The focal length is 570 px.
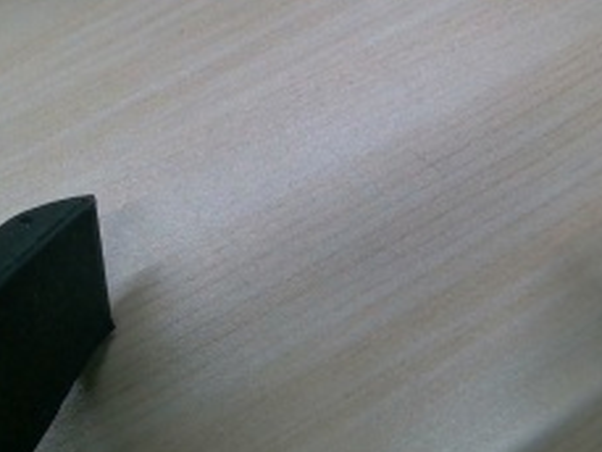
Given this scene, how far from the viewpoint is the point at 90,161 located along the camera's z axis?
0.370 ft

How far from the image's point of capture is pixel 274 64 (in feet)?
0.397

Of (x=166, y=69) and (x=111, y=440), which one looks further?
(x=166, y=69)

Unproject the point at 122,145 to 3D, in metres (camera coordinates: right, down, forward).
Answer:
(-0.036, -0.016, 0.114)

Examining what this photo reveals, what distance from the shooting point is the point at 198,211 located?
0.353ft

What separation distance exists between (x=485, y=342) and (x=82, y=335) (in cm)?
6.3

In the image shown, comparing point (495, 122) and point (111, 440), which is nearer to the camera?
point (111, 440)

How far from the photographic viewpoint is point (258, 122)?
4.55 inches

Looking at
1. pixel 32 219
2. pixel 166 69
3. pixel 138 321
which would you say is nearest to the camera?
pixel 32 219

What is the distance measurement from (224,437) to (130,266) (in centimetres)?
3.4

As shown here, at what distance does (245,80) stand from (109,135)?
0.030m

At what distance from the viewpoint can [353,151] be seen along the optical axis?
0.367ft

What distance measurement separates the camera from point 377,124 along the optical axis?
0.375 feet

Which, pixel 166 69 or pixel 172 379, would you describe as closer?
pixel 172 379

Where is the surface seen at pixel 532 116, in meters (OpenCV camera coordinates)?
(0.047, -0.022, 0.114)

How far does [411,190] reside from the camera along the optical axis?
108mm

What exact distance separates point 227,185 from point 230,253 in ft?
0.046

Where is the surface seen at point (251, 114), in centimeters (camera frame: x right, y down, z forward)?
(-1.0, -2.3, 11.6)

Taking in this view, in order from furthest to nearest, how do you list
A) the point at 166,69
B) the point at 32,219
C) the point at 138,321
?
the point at 166,69 > the point at 138,321 > the point at 32,219

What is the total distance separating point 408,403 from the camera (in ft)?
0.303

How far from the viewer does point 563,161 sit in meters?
0.109

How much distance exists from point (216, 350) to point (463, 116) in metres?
0.066
